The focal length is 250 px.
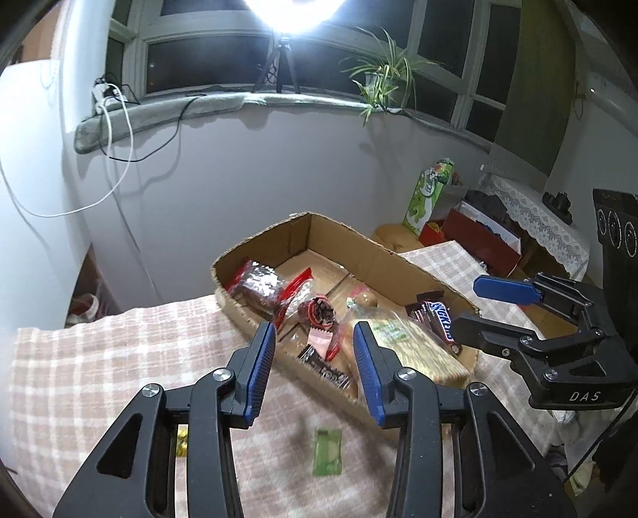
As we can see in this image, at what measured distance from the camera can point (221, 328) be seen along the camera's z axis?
9.33 inches

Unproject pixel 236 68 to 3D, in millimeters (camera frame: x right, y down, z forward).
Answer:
(-385, -973, 878)

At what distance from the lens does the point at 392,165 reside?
724 mm

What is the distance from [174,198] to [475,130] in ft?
7.182

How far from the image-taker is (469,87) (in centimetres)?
130.8

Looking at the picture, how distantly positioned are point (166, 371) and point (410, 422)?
223 mm

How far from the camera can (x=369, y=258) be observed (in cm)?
29.4

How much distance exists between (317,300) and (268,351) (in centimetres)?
13.5

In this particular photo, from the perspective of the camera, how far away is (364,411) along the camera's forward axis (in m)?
0.144

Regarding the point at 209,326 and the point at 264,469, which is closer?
the point at 264,469

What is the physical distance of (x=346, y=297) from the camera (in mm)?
291

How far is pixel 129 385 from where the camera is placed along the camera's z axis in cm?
16.5

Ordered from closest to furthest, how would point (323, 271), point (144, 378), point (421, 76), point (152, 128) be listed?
point (144, 378), point (323, 271), point (152, 128), point (421, 76)

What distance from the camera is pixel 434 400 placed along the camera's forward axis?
0.059 m

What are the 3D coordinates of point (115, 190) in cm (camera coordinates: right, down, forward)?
(-47.5, -17.8, 42.2)

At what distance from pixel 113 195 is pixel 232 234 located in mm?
353

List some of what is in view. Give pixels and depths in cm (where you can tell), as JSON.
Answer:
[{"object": "yellow wrapped sweet", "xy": [182, 443]}, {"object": "open cardboard box", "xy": [359, 242], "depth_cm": 29.4}, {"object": "checked tablecloth", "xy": [100, 359]}, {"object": "small green packet", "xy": [327, 452], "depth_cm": 15.8}]

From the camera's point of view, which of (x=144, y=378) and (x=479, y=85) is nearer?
(x=144, y=378)
